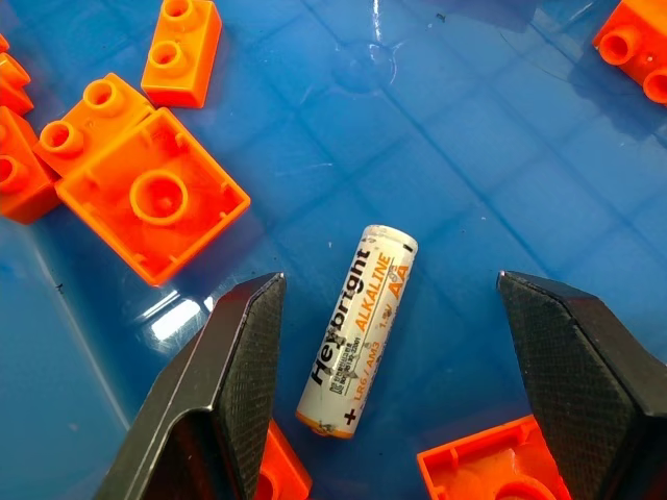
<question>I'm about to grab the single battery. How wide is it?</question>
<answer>Just about 1.5 cm.</answer>
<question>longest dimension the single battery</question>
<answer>I'd say 5.4 cm.</answer>
